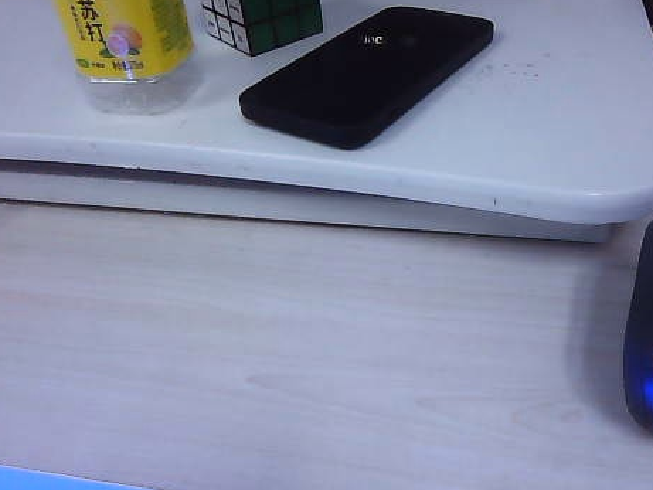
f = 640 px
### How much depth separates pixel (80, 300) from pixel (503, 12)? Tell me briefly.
100 millimeters more distance.

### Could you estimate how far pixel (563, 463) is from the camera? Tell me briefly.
238 millimeters.

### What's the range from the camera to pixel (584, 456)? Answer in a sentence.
It's about 239 millimeters away.

